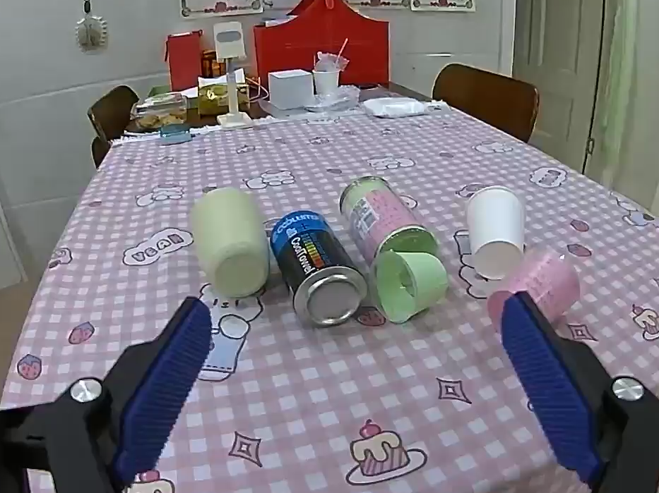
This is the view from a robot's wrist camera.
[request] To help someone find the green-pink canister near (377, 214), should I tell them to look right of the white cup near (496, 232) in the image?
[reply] No.
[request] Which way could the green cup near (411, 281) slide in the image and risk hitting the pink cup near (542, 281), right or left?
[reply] Right.
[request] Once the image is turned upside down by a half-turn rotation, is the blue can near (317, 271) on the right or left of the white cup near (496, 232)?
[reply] Right.
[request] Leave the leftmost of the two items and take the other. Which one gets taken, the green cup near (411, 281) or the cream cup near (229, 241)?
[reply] The green cup.
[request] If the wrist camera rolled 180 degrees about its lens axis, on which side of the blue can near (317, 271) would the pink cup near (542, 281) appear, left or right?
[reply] Left.
